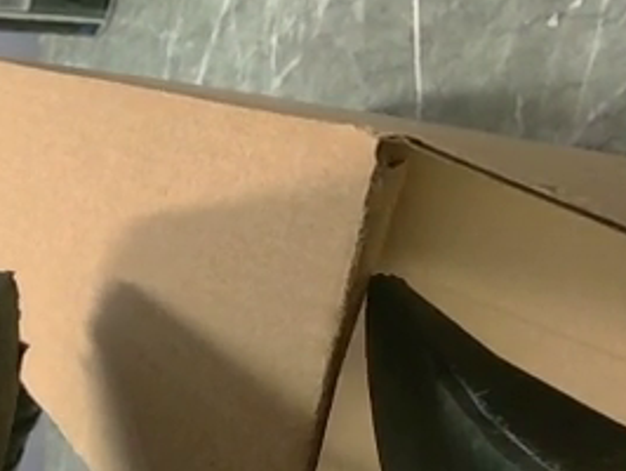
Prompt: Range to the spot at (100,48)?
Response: Somewhere near 0.658 metres.

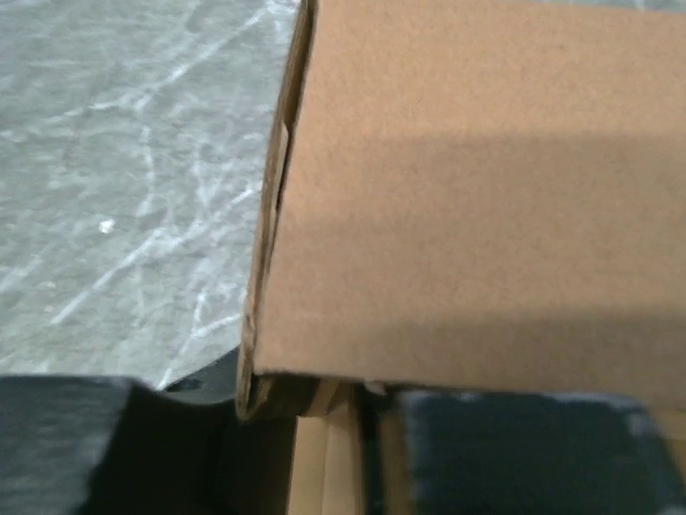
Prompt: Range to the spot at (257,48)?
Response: Somewhere near 0.362 metres.

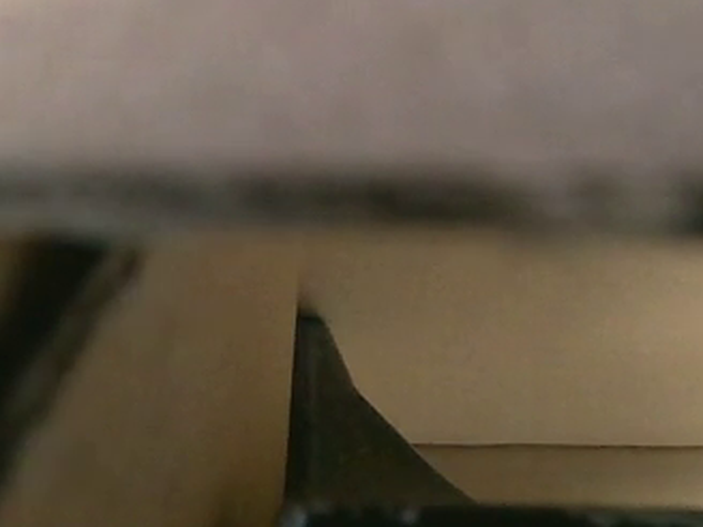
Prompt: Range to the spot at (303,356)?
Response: Somewhere near 0.120 metres.

